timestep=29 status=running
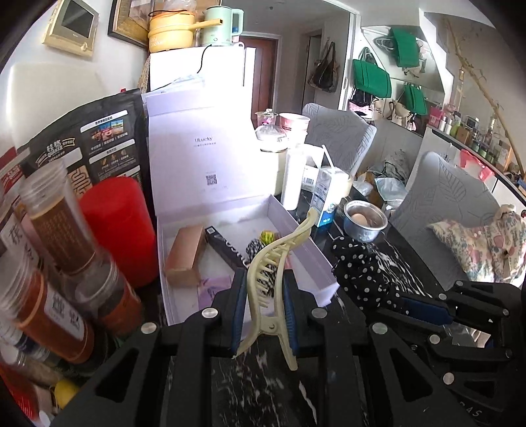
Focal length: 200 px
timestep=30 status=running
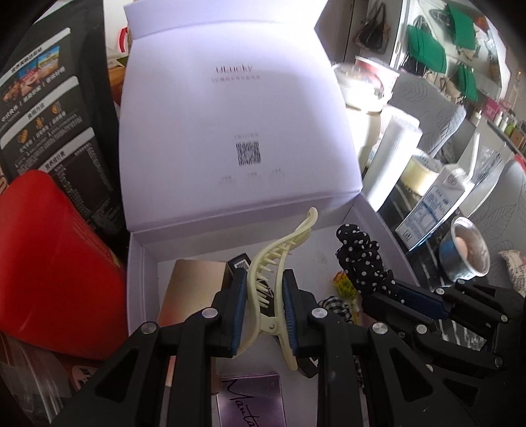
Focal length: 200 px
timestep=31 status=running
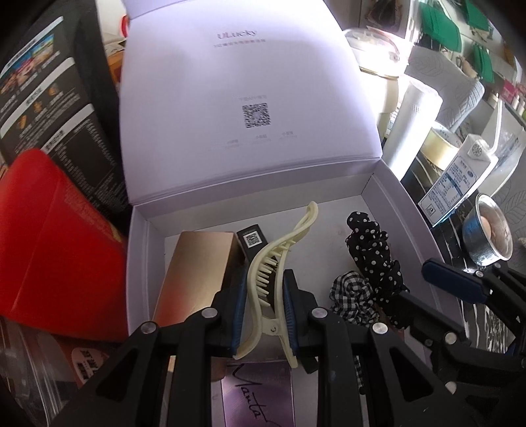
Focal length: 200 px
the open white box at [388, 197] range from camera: 16 cm
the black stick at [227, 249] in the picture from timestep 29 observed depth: 31 cm
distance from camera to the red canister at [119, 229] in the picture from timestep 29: 20 cm
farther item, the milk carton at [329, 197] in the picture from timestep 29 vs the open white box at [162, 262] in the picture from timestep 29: The milk carton
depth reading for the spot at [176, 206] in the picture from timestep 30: 15 cm
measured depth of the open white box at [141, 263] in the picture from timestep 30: 15 cm
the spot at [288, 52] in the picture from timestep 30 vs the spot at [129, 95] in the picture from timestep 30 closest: The spot at [129, 95] in the picture from timestep 30
